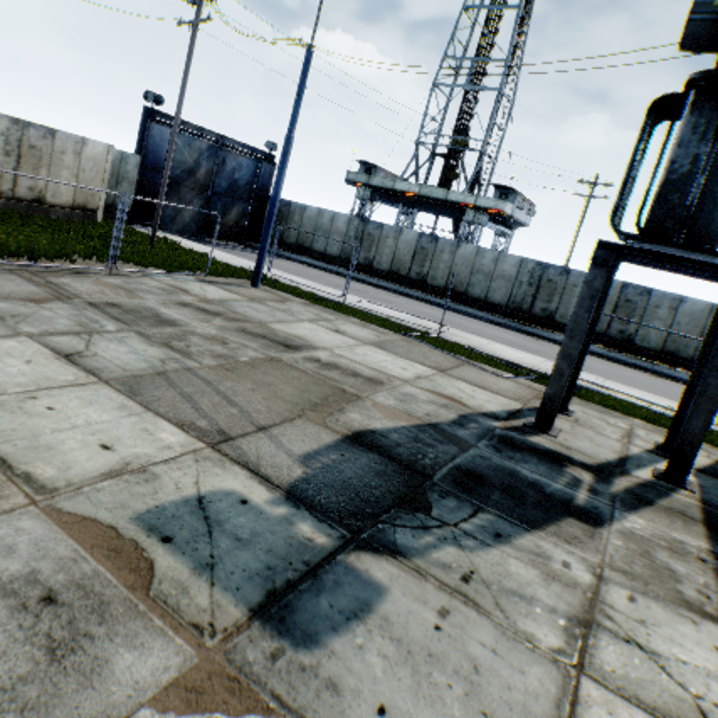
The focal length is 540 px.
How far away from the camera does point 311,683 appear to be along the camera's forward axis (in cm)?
360

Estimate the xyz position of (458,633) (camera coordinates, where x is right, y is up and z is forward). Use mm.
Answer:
(737, -2111, 4519)

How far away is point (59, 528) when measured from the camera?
4.13 meters

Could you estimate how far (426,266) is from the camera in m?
32.4

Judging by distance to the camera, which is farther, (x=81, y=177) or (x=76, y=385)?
(x=81, y=177)

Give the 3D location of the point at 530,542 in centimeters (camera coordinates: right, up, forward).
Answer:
(182, -197, 633)

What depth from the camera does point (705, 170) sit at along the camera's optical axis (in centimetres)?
864

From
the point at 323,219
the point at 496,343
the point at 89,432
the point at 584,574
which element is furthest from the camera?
the point at 323,219

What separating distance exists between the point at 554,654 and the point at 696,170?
786cm

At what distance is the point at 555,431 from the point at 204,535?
7.96 metres

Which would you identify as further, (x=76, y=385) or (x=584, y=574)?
(x=76, y=385)

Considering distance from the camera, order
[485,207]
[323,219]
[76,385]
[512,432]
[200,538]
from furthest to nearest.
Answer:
[485,207]
[323,219]
[512,432]
[76,385]
[200,538]

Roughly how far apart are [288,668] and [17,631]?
5.55 feet

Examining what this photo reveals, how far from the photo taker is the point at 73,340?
26.7 feet

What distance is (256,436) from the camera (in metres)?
6.80

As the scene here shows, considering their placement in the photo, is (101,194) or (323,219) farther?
(323,219)

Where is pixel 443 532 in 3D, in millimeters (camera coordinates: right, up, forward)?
(836, -1781, 5950)

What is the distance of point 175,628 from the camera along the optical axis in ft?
11.9

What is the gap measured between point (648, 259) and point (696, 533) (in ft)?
14.4

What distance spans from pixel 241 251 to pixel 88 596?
28.5 m

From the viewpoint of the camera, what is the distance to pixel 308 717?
3366mm

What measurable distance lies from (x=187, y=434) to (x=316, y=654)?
3204 mm

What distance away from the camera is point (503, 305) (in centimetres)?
3070
